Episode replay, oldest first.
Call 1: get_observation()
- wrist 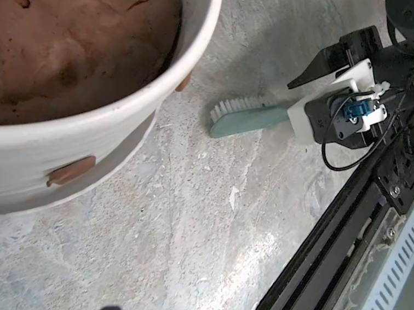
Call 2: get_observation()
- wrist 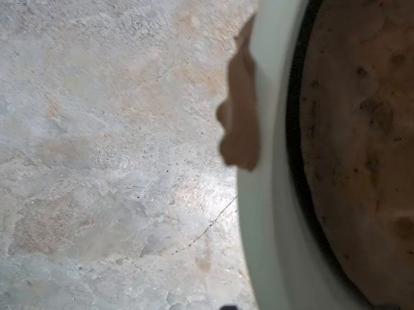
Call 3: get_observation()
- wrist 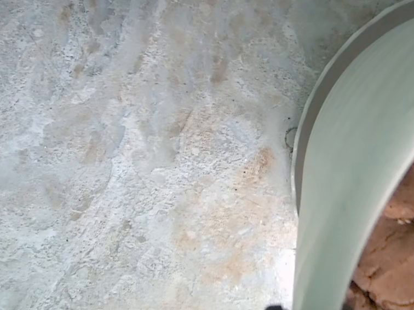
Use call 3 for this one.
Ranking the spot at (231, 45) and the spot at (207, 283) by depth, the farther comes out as the spot at (207, 283).
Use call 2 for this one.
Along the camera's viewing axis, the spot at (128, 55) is 24.7 centimetres out.
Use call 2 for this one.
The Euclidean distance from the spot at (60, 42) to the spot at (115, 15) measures 3.8 centimetres.
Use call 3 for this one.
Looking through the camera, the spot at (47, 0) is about 25.4 centimetres away.
